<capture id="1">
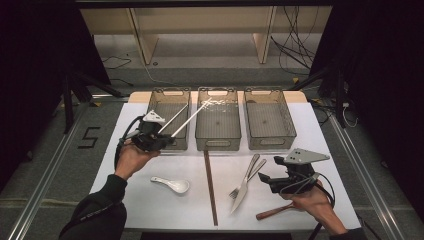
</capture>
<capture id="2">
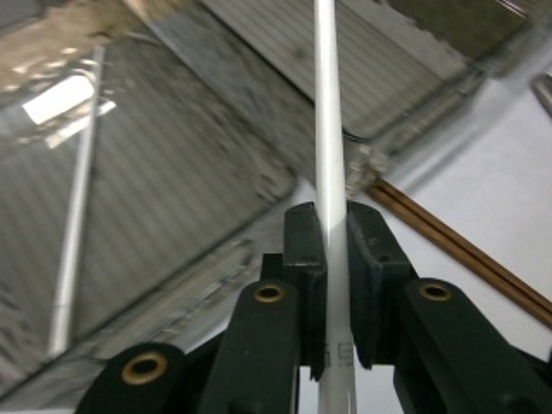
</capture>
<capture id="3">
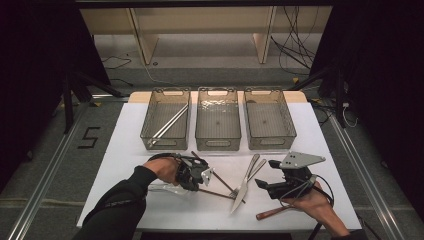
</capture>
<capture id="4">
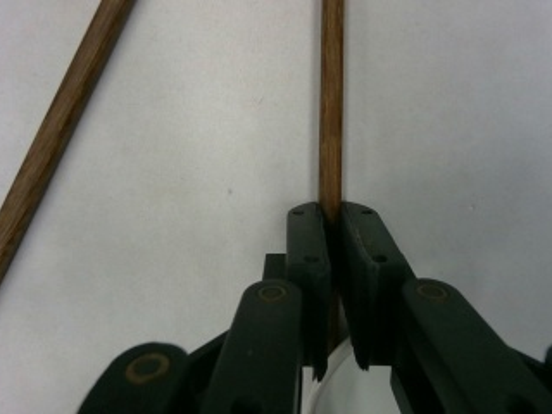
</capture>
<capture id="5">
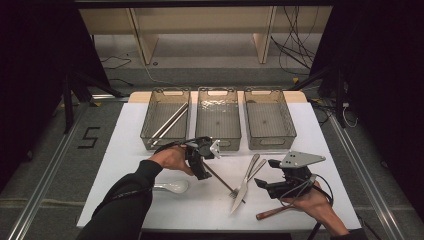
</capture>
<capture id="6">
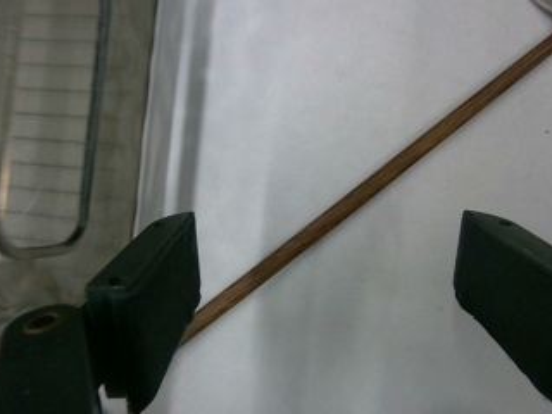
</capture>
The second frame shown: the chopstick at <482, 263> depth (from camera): 0.23 m
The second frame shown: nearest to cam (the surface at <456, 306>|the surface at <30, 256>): the surface at <456, 306>
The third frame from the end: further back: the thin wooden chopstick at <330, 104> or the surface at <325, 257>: the thin wooden chopstick at <330, 104>
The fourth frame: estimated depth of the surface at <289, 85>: 0.10 m
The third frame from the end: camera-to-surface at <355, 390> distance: 0.10 m
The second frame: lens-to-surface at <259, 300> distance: 0.07 m
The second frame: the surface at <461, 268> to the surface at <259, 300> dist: 0.20 m
